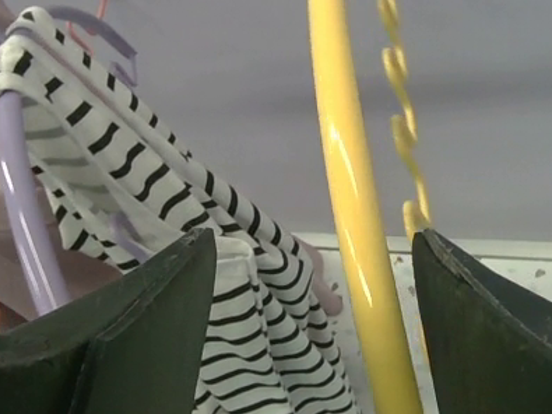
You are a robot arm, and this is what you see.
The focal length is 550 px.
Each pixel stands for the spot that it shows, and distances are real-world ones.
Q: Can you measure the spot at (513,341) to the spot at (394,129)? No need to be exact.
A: My estimate is 47 centimeters.
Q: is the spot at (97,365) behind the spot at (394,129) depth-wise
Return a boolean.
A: false
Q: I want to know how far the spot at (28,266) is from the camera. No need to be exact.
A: 20 centimeters, roughly.
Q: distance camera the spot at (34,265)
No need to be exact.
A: Estimated at 20 centimeters.
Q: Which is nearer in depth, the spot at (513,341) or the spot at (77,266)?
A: Should be the spot at (513,341).
